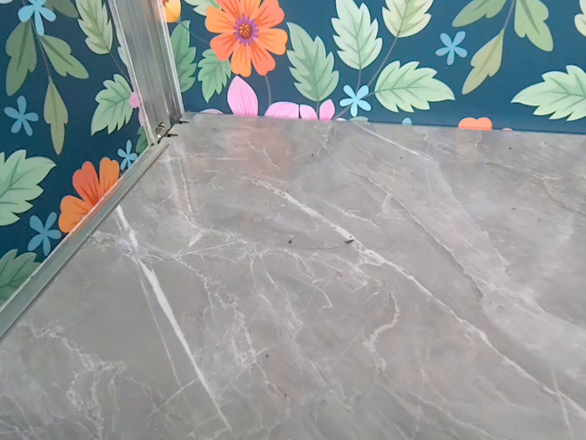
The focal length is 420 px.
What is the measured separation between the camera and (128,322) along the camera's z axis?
0.25 m

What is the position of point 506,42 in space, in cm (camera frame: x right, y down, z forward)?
(19.8, -15.4, 39.2)

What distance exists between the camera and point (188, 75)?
0.49m

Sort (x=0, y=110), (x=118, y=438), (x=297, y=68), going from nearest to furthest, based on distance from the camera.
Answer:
(x=118, y=438)
(x=0, y=110)
(x=297, y=68)

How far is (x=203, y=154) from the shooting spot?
40.6cm

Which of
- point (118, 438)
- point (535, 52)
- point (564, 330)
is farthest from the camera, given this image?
point (535, 52)

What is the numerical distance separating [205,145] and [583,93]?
0.37 metres

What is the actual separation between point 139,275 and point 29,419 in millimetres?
98

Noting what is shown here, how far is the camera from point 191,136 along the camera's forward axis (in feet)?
1.44

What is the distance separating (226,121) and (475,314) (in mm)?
319

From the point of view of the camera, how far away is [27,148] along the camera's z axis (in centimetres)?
34.5

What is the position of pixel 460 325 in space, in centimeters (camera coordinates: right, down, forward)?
(9.4, 5.6, 23.5)

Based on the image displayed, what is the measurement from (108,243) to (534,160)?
0.35m

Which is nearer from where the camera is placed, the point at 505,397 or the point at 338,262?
the point at 505,397

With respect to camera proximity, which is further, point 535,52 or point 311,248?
point 535,52

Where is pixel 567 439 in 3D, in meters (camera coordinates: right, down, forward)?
(0.123, 0.092, 0.185)

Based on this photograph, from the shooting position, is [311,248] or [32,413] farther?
[311,248]

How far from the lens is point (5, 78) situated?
31.9cm

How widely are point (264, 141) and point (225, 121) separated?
2.61 inches

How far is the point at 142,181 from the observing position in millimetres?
378

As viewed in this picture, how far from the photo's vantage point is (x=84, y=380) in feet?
0.74

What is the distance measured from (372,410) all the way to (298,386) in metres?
0.04

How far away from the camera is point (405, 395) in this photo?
8.13 inches
